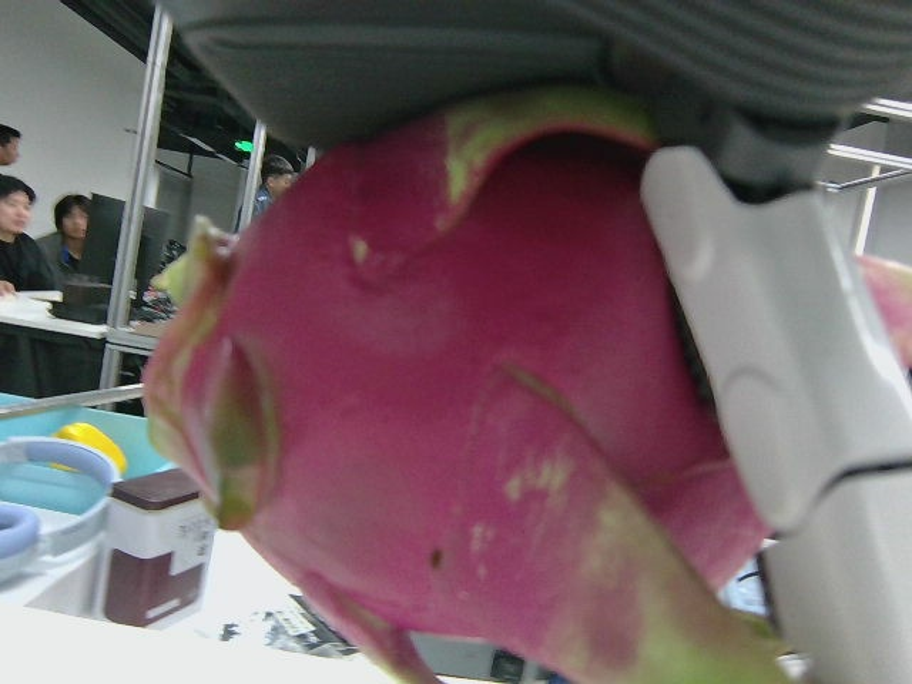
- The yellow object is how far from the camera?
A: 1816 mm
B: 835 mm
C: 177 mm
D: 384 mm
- B
